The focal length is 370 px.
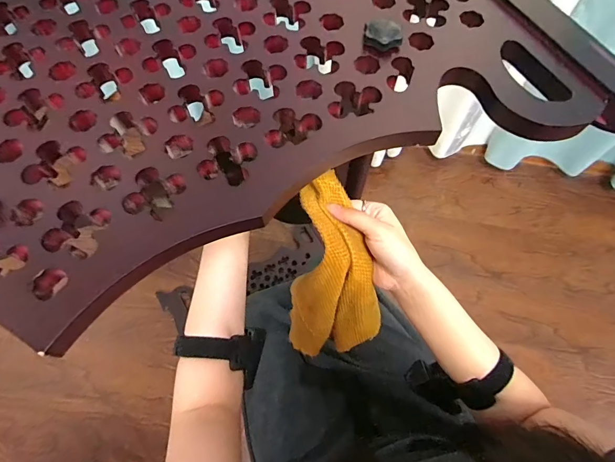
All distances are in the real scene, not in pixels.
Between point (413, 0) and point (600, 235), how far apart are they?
131.6 centimetres

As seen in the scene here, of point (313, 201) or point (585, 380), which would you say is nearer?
point (313, 201)

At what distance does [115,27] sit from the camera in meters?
0.291

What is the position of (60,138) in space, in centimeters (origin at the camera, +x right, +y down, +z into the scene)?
(-16.6, -6.2, 24.9)

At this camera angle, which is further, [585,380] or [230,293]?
[585,380]

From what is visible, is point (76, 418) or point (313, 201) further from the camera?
point (76, 418)

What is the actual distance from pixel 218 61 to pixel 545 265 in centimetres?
130.8

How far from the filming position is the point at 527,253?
4.086 feet

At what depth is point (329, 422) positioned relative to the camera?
57.8 cm

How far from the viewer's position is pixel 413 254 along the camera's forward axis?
365mm

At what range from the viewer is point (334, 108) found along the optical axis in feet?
0.868

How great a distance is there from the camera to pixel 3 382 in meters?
1.111

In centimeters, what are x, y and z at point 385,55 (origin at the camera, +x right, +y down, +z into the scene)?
(6.0, -13.3, 28.2)

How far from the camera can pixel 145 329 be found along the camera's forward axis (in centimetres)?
112.7

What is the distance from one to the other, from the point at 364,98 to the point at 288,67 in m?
0.063

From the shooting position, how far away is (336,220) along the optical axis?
14.68 inches

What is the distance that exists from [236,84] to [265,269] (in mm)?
943

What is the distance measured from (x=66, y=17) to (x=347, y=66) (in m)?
0.226

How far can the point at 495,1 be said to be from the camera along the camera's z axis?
0.994ft

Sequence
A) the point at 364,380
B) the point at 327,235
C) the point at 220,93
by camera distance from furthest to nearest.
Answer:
1. the point at 364,380
2. the point at 327,235
3. the point at 220,93

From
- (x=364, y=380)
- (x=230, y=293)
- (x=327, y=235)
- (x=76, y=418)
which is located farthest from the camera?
(x=76, y=418)

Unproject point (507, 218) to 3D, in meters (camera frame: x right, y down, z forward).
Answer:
(0.686, -0.042, 1.276)

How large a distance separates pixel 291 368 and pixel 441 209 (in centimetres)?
87.0
